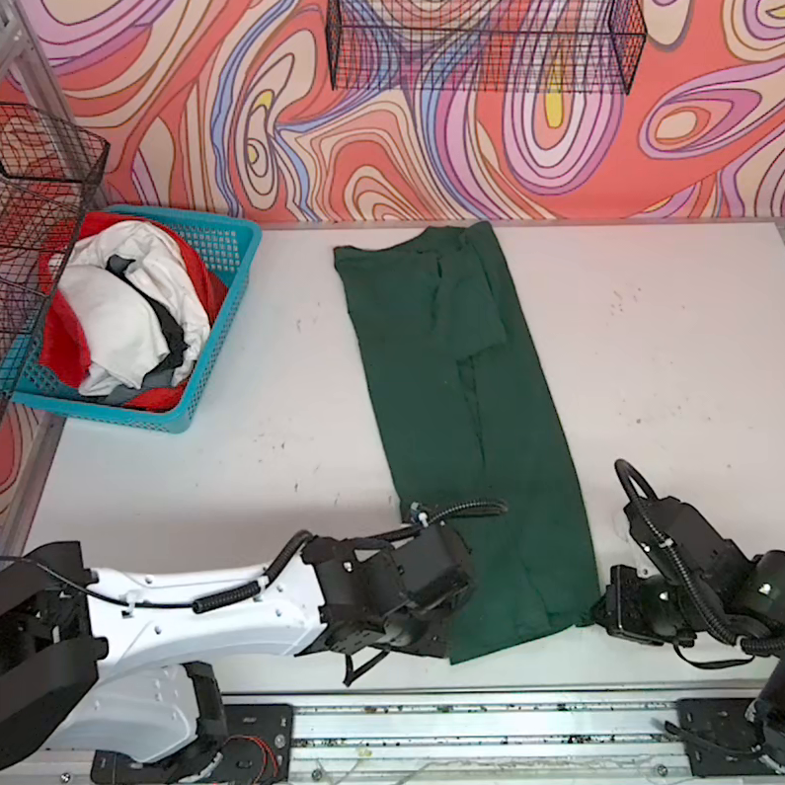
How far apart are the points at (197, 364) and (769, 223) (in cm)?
99.2
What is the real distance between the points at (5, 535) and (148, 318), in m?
0.338
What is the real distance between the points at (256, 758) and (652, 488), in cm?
49.0
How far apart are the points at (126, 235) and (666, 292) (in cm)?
81.5
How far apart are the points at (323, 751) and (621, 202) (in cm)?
93.5
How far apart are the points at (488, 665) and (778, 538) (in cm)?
40.3
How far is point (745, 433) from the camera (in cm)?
99.9
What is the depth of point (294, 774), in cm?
73.6
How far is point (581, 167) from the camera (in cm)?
121.4
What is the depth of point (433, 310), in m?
1.107
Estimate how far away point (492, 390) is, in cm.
102.4
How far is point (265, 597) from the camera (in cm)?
52.8
